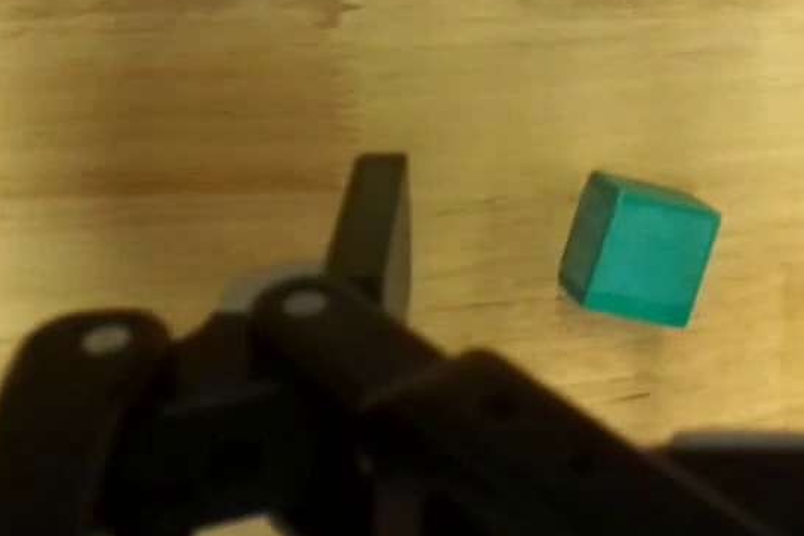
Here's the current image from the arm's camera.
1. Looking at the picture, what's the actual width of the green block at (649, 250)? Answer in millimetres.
around 39 millimetres
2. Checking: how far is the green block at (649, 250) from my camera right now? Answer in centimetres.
around 29.8 centimetres
